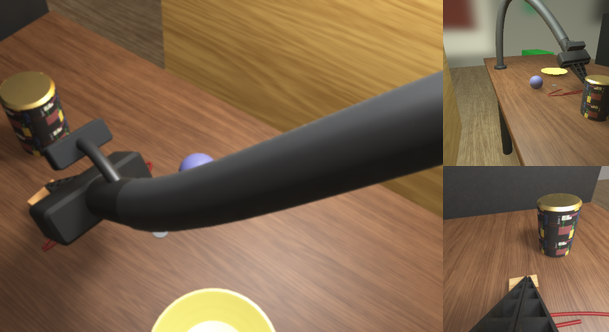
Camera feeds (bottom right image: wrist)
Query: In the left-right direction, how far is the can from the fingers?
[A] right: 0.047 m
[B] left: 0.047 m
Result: A
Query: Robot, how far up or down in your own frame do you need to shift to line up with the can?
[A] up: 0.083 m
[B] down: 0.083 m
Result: A
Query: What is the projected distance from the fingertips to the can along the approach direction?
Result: 0.008 m
